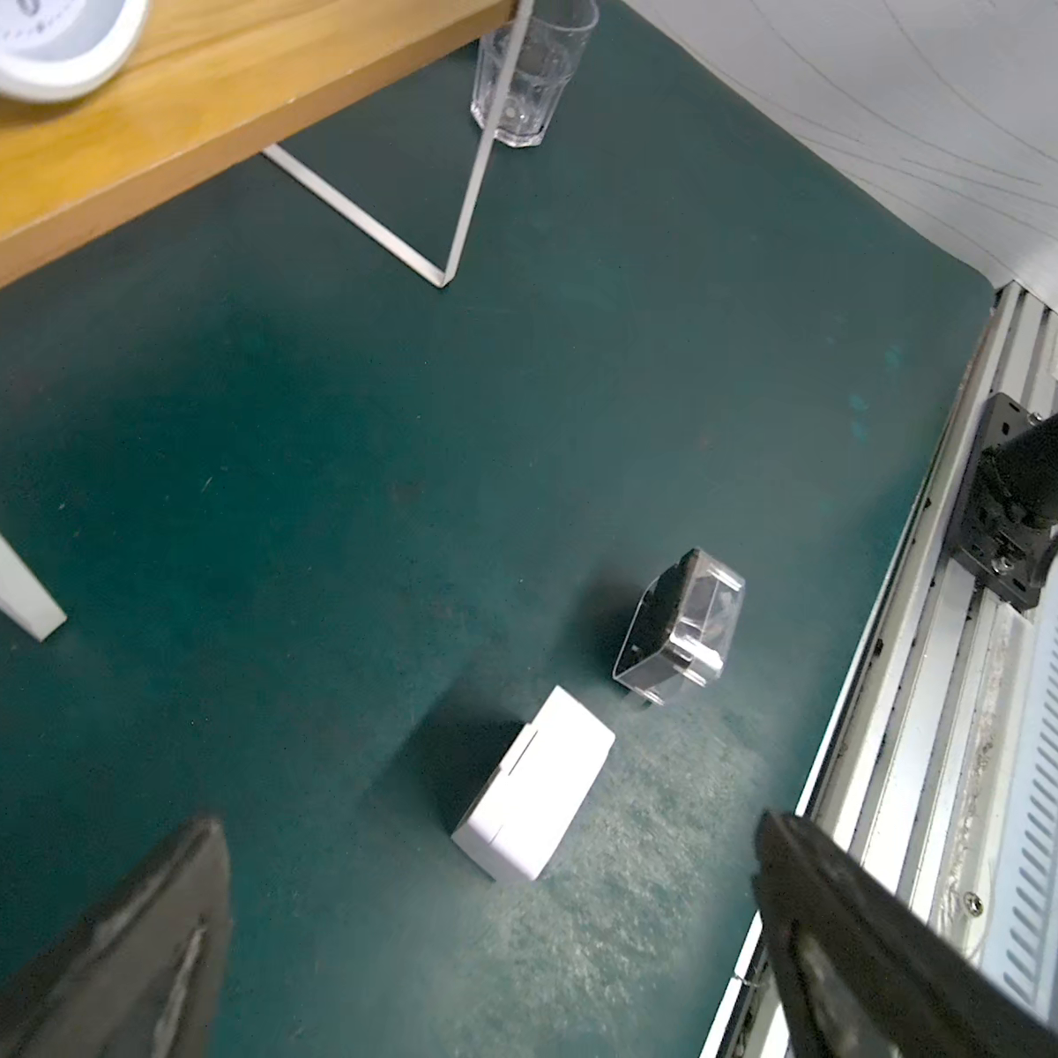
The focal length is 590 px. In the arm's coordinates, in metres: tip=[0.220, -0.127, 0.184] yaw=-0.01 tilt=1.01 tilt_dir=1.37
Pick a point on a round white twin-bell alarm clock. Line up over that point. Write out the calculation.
Round white twin-bell alarm clock: at (25, 49)
Going straight down, the gripper lands at: (382, 865)
Offset right in the picture ≈ -0.108 m
Offset up in the picture ≈ 0.139 m
Picture right, in the arm's axes = (cos(yaw), sin(yaw)) = (cos(-0.01), sin(-0.01)) = (1.000, -0.010)
Picture up, in the arm's axes = (-sin(yaw), cos(yaw)) = (0.010, 1.000)
Move = offset right * picture right + offset up * picture up = -0.108 * (1.000, -0.010) + 0.139 * (0.010, 1.000) = (-0.107, 0.140) m
Target = tip + move = (0.220, -0.127) + (-0.107, 0.140) = (0.113, 0.013) m
Distance to move = sqrt((-0.107)^2 + 0.140^2) = 0.176 m
Lined up already (within 0.02 m)? 0.176 >= 0.02, so no
